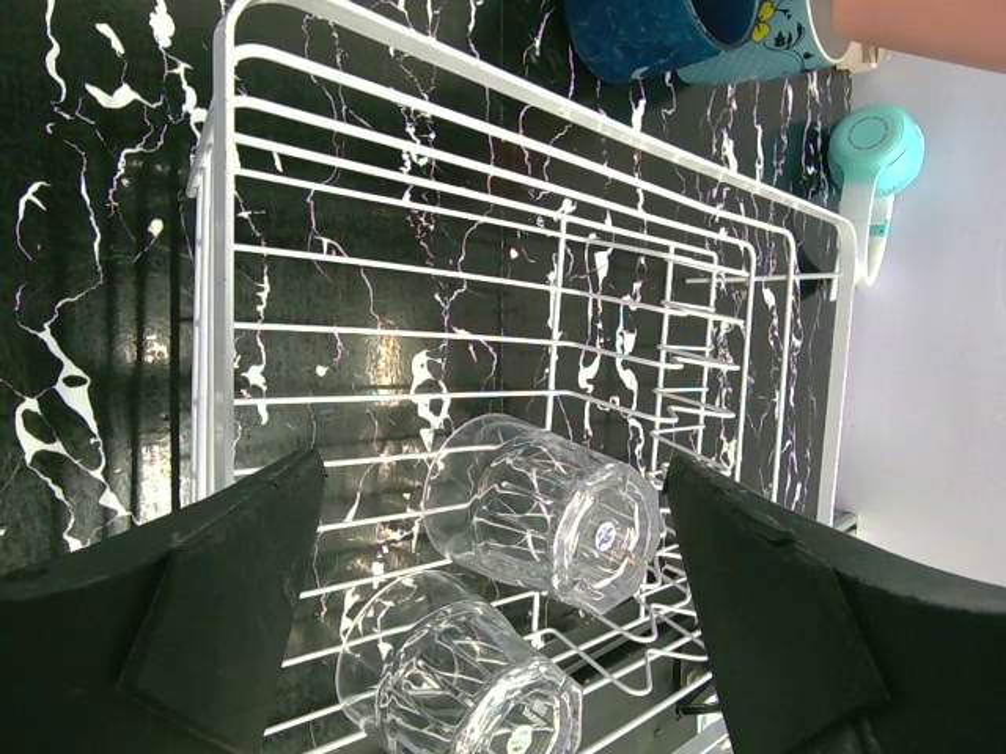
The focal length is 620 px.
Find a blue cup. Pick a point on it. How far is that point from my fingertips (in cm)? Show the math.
Where the fingertips would meet: pixel (497, 462), depth ≈ 14.9 cm
Blue cup: pixel (626, 40), depth ≈ 35.2 cm
Ahead = object depth - fingertip depth = 35.2 - 14.9 = 20.3 cm
Right of the fingertips ≈ 7.2 cm
Down from the fingertips ≈ -21.8 cm
Distance = √(ahead² + right² + down²) = √(20.3² + 7.2² + (-21.8)²) = 30.6 cm
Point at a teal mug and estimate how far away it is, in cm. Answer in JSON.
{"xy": [794, 40], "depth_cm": 37.6}
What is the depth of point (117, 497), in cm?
23.7
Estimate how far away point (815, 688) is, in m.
0.08
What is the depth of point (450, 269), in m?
0.33
